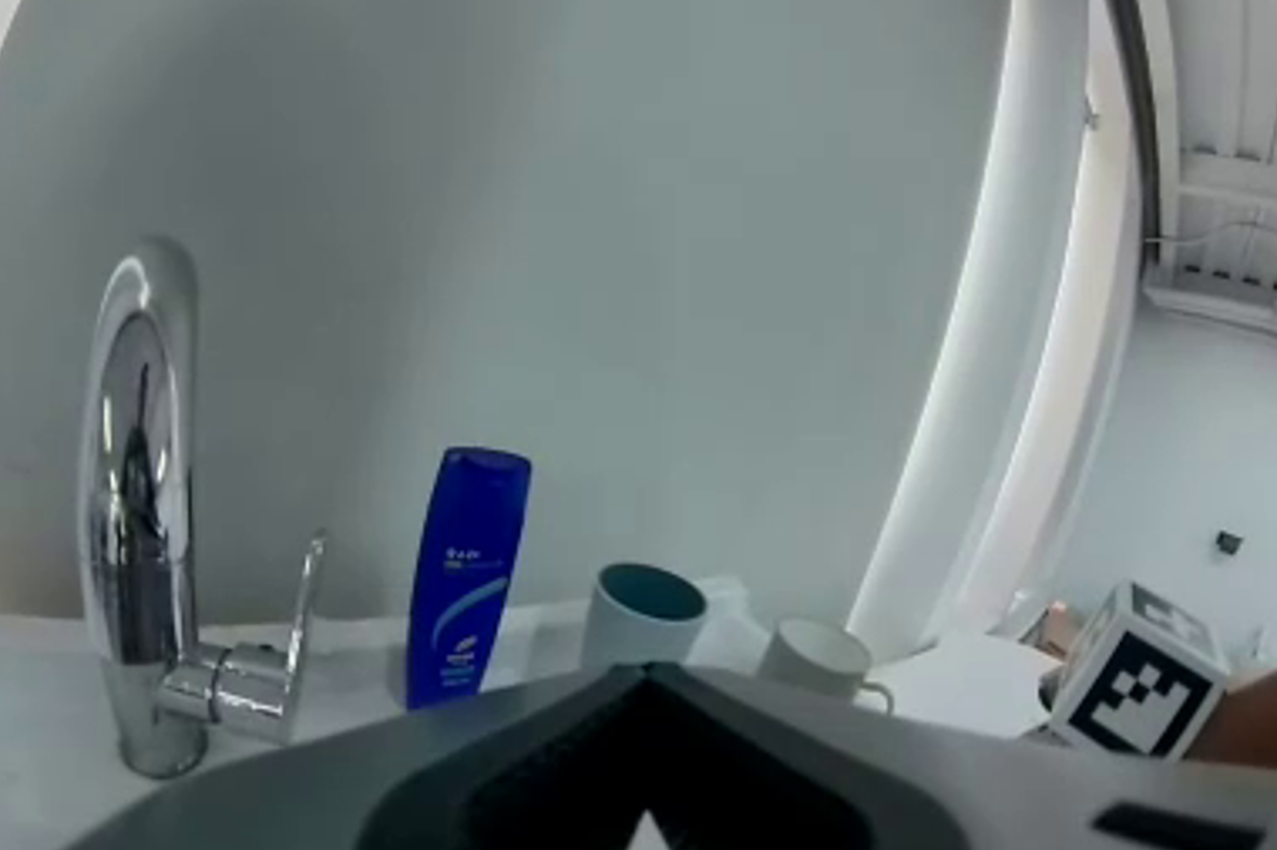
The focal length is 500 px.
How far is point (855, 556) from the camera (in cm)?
104.7
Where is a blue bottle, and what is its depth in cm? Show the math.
Pixel: (475, 519)
Edge pixels: (418, 572), (507, 589)
Apparent size = sqrt((507 - 418)**2 + (589 - 572)**2) = 91 px
Actual size ~ 4.9 cm
Distance from the camera = focal length * actual size / apparent size = 500 * 4.9 / 91 = 26.9 cm
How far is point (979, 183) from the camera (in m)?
0.947
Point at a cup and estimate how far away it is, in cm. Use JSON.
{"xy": [818, 656], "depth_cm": 36.5}
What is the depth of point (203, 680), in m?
0.188
